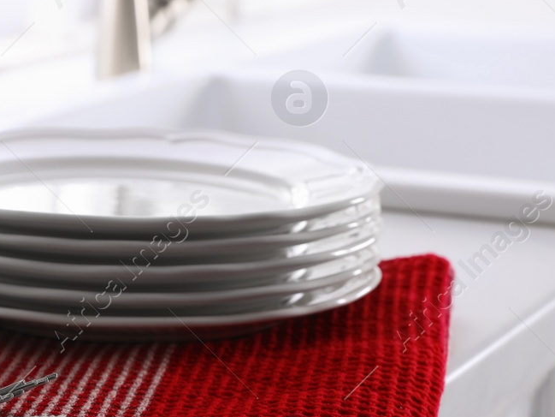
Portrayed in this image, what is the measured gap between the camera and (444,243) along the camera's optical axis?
90 centimetres

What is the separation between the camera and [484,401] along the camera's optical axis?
695mm

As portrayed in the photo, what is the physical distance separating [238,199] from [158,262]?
0.49ft

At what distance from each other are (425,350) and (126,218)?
150 millimetres

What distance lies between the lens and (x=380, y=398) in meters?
0.58

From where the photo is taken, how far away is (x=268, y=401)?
0.57 metres

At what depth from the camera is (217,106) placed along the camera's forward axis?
1414 mm

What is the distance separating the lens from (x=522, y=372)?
2.43ft

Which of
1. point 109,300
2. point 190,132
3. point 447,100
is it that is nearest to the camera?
point 109,300

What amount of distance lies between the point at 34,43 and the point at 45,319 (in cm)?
111

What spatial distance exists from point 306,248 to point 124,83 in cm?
75

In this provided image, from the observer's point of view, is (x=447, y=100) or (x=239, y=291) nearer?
(x=239, y=291)

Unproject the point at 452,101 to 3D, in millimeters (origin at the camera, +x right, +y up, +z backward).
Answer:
(164, 100, -1336)

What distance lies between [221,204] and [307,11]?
1.39 metres

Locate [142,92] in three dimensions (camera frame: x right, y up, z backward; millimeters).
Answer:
(-130, 111, -1326)

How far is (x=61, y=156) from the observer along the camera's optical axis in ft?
2.69

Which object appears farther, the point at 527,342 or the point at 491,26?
the point at 491,26

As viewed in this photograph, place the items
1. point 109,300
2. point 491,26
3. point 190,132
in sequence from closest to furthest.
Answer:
point 109,300, point 190,132, point 491,26

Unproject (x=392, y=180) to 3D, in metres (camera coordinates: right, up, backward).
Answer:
(0.08, 0.02, -1.00)

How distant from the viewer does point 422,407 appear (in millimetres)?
584

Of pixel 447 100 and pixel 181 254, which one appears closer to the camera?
pixel 181 254

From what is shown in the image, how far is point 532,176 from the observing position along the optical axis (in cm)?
134

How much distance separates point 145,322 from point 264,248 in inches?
2.6
